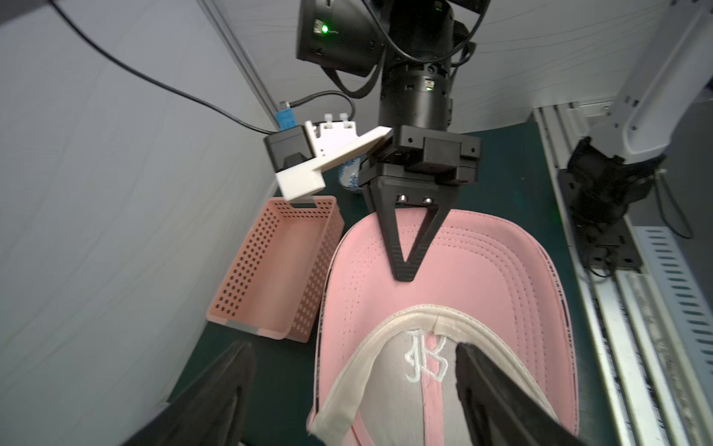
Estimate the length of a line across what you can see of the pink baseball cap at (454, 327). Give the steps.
Real size ≈ 15.9 cm
Edge pixels: (318, 333), (569, 322)
Size in the image = √((569 − 318)² + (333 − 322)²) = 251 px
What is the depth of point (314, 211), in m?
0.614
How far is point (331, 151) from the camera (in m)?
0.165
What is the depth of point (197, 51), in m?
0.603
